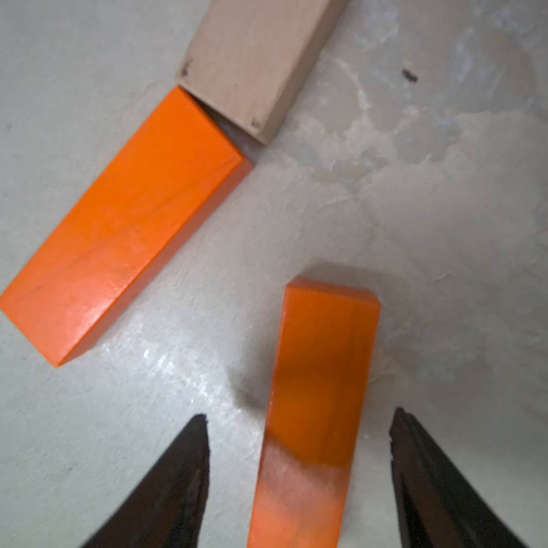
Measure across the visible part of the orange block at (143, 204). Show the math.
Physical size ≈ 8.7 cm
Edge pixels: (26, 335), (215, 125)
Size in pixels = √((215 − 26)² + (335 − 125)²) = 283 px
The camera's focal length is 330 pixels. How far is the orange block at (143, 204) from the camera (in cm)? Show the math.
Depth = focal length × physical size ÷ size in pixels = 330 × 8.7 ÷ 283 = 10.1 cm
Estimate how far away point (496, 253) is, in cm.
10.5
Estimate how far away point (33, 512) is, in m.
0.128
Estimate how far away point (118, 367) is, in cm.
11.9
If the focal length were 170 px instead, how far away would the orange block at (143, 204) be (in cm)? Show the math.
Depth = focal length × physical size ÷ size in pixels = 170 × 8.7 ÷ 283 = 5.2 cm
